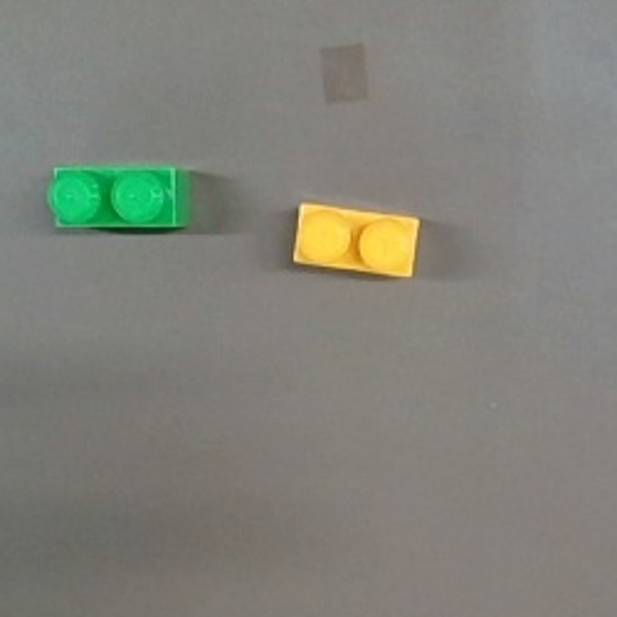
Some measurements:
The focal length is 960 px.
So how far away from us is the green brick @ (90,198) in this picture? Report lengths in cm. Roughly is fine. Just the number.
48

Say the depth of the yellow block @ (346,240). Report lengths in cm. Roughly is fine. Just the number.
48

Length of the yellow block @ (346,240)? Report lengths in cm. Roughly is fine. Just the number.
6

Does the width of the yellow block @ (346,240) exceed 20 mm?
Yes

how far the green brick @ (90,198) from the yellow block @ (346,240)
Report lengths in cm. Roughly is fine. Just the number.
13

